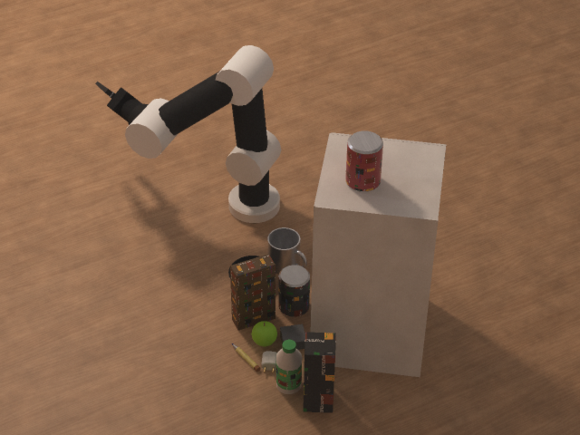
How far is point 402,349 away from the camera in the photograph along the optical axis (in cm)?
291.3

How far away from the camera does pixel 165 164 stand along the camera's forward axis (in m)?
3.52

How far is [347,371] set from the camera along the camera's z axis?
9.777ft

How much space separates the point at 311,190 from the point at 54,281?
2.370 ft

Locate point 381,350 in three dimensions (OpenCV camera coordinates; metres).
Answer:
(0.206, 0.300, 2.927)

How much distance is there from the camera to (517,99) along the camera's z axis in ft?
12.28

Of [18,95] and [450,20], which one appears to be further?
[450,20]

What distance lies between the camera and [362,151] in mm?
2626

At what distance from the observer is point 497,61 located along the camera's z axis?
3.88 metres

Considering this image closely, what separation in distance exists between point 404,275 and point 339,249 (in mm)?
153

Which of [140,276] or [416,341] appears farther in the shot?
[140,276]

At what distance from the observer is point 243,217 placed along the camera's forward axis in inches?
131.25

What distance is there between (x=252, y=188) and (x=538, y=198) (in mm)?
765

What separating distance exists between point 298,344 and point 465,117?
1003 millimetres

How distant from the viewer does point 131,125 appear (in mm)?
3092

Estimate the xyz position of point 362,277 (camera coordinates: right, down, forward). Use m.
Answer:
(0.155, 0.130, 2.780)

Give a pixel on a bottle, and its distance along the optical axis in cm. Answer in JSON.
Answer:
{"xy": [288, 368], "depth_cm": 286.8}

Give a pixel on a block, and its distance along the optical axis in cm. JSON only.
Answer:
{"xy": [294, 334], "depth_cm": 302.4}

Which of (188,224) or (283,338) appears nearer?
(283,338)
